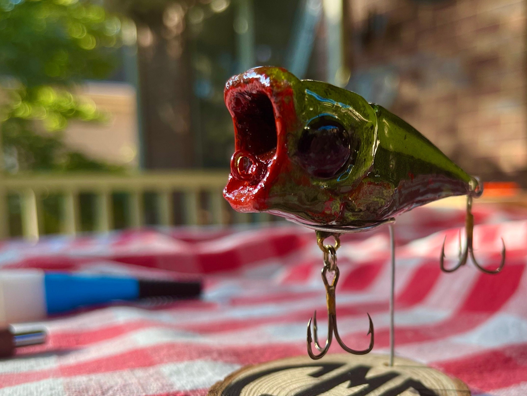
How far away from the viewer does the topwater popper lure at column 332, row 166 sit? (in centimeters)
16.6

